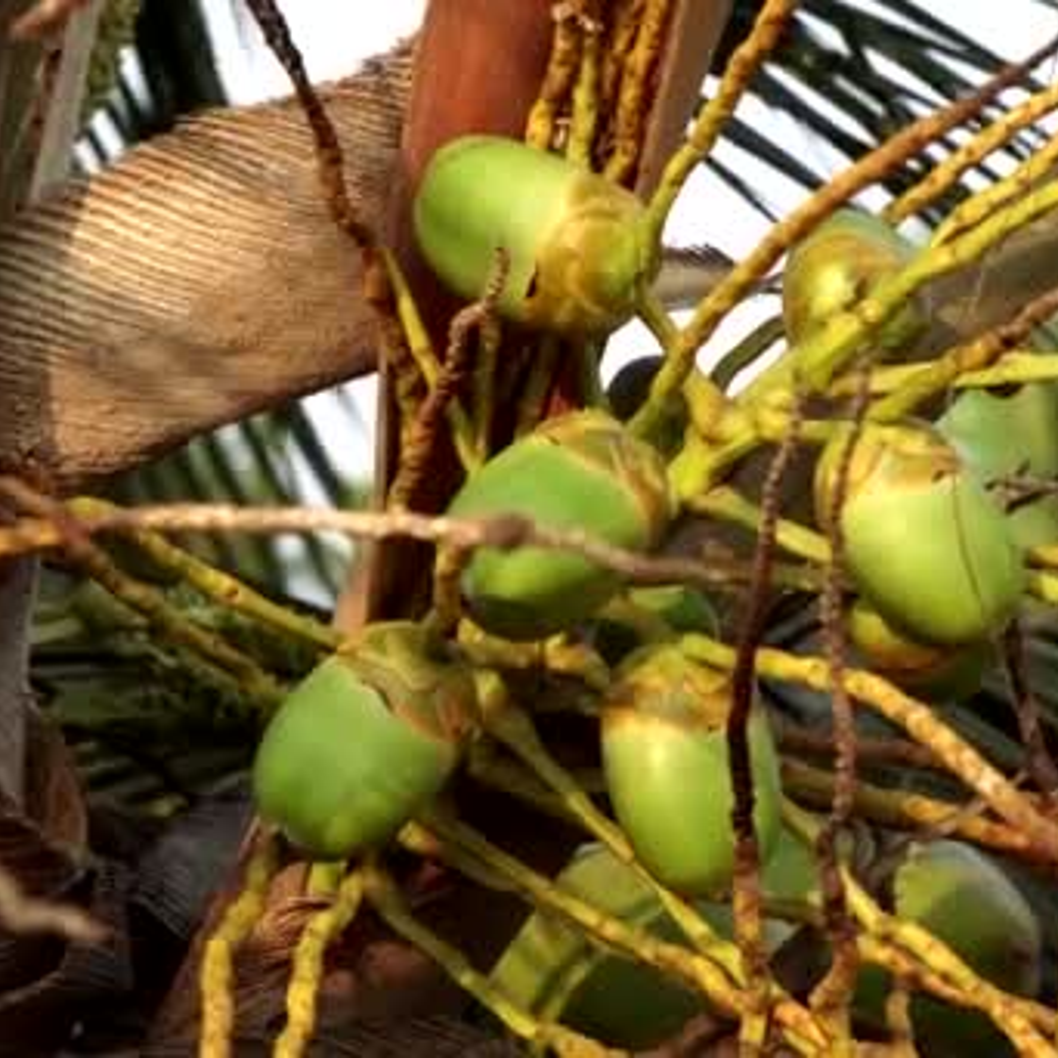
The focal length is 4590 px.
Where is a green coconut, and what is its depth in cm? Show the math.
Location: (682, 768)
Edges: (648, 648), (716, 892)
Span in pixels = √((716 - 648)² + (892 - 648)²) = 253 px
Physical span ≈ 11.0 cm
Depth = focal length · physical span / span in pixels = 4590 · 11.0 / 253 = 199.6 cm
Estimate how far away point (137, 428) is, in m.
2.207
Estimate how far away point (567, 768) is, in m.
2.124
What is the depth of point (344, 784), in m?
2.025
